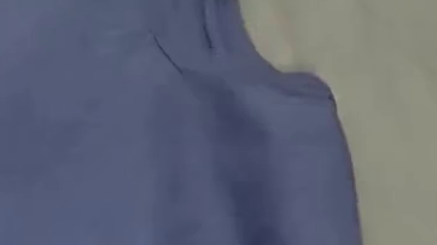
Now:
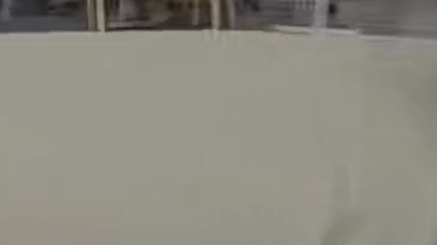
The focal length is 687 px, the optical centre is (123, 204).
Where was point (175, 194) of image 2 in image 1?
out of view
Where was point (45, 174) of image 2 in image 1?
out of view
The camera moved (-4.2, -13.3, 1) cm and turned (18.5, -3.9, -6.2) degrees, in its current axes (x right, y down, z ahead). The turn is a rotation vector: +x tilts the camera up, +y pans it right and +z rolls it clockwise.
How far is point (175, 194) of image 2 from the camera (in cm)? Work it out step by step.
In image 1: out of view, so can't triangulate
Depth ≈ 72.8 cm
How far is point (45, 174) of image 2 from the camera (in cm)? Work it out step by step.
In image 1: out of view, so can't triangulate
Depth ≈ 77.7 cm
